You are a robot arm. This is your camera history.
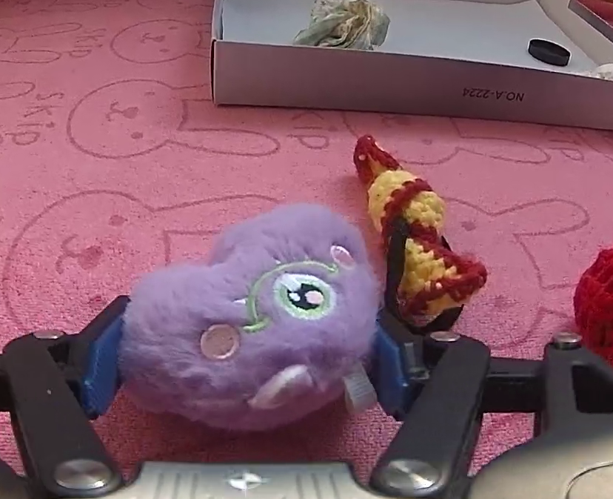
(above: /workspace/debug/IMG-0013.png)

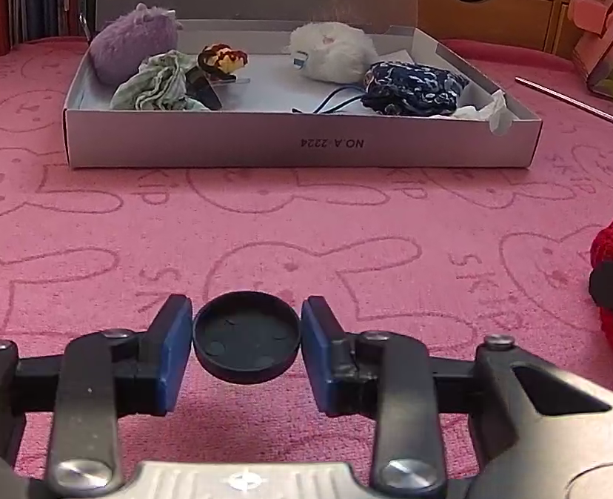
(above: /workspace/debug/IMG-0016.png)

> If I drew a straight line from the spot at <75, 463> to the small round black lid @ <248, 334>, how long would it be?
approx. 9.7 cm
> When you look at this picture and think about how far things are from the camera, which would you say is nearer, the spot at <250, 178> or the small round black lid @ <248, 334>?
the small round black lid @ <248, 334>
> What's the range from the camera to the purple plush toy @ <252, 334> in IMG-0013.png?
approx. 12.3 cm
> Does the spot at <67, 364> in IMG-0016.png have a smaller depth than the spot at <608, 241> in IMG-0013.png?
yep
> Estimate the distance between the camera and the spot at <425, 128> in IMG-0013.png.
approx. 27.6 cm
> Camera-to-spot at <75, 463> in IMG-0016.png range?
approx. 6.4 cm
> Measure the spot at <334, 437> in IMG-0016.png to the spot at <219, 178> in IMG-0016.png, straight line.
approx. 17.1 cm
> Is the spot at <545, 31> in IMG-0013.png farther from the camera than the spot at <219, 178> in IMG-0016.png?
yep
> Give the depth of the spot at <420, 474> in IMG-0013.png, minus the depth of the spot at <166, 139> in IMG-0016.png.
-22.3 cm
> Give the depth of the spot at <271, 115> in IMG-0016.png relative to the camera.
approx. 29.5 cm
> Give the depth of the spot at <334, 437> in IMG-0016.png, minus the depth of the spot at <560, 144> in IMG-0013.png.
-10.5 cm
